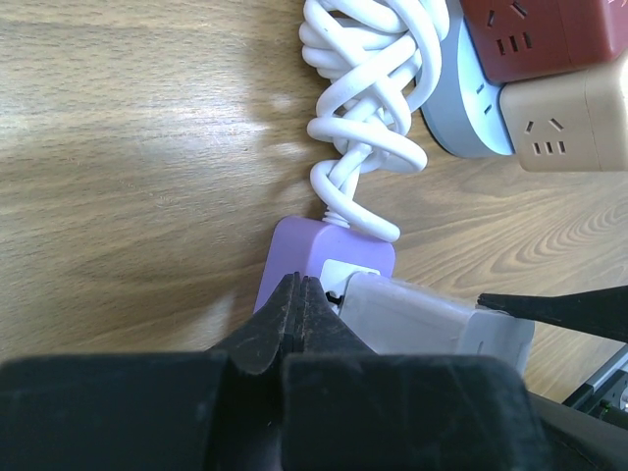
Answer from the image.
the spot at pixel x=234, y=285 depth (from camera): 167 millimetres
lens-to-spot at pixel x=464, y=149 distance: 219 millimetres
d(the spot at pixel x=464, y=149, the spot at pixel x=611, y=96): 72 millimetres
the spot at pixel x=503, y=144 depth: 215 millimetres
greater camera distance (the spot at pixel x=444, y=85, the spot at pixel x=611, y=96): the spot at pixel x=444, y=85
the spot at pixel x=185, y=281 z-depth: 154 millimetres
the spot at pixel x=564, y=386 observed depth: 405 millimetres
